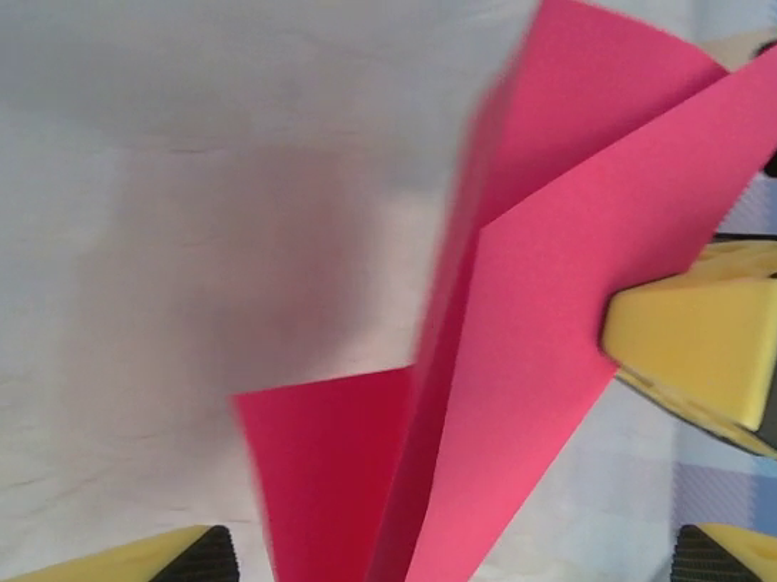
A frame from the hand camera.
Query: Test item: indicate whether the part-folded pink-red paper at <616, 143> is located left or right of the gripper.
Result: Right
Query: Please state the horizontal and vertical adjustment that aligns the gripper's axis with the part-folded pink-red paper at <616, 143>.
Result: 1.4 inches to the right, 2.3 inches up
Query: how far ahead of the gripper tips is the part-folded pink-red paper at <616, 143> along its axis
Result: About 2.3 inches
